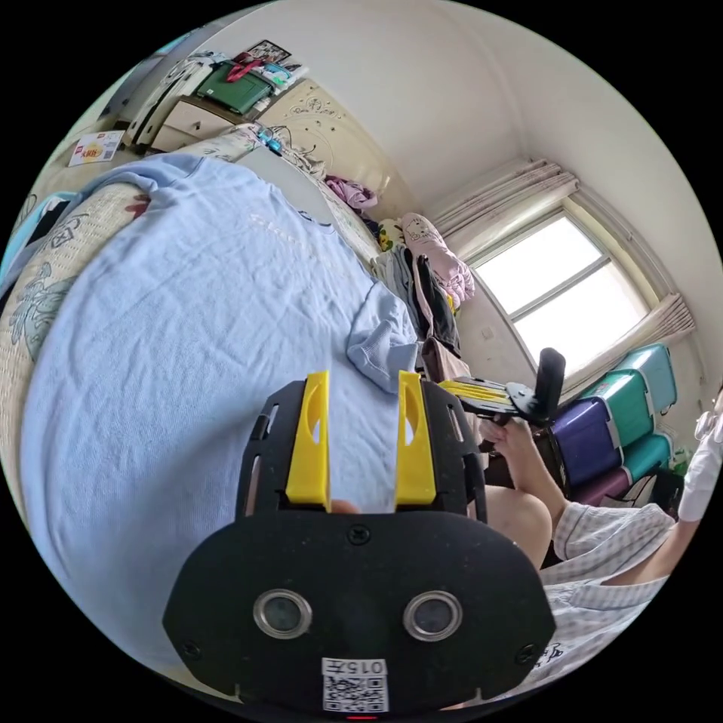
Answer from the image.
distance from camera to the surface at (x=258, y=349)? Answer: 161 millimeters
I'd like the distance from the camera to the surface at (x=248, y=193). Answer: 282 millimeters
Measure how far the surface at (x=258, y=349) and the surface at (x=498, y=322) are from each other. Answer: 1818 millimeters
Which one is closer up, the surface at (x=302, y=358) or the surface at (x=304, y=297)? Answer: The surface at (x=302, y=358)
